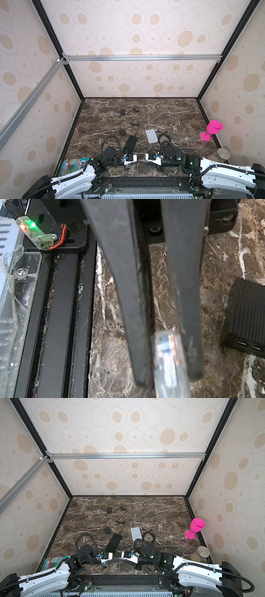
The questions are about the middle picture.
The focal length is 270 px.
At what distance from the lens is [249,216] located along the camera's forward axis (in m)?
0.360

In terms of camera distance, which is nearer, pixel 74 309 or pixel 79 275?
pixel 74 309

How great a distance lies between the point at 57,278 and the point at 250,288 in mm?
209

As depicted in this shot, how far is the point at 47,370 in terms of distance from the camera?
0.842ft

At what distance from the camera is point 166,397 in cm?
8.8

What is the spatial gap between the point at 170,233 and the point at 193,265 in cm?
1.3

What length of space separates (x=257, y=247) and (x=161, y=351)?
297mm

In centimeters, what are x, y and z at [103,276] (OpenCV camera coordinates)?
(-3.1, -2.4, 30.9)

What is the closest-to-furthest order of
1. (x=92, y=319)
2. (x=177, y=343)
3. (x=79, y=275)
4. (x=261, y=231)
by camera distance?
(x=177, y=343) < (x=92, y=319) < (x=79, y=275) < (x=261, y=231)

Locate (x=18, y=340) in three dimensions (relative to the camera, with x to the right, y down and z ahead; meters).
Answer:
(-0.104, 0.035, 0.269)

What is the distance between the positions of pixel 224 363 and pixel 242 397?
0.106ft

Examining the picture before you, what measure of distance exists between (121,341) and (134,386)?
4.3cm

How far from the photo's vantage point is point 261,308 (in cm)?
25.7

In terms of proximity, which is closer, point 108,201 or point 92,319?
point 108,201

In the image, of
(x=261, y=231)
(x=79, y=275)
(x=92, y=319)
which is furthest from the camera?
(x=261, y=231)

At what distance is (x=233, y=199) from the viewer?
0.428 feet

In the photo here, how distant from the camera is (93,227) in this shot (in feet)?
0.306

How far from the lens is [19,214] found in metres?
0.336

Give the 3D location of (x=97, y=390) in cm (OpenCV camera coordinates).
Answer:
(-2.9, 7.5, 24.9)

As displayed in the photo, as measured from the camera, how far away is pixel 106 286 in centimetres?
30.2

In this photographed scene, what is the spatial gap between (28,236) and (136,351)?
263mm

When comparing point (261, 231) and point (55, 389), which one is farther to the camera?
point (261, 231)

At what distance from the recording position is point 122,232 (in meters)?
0.090
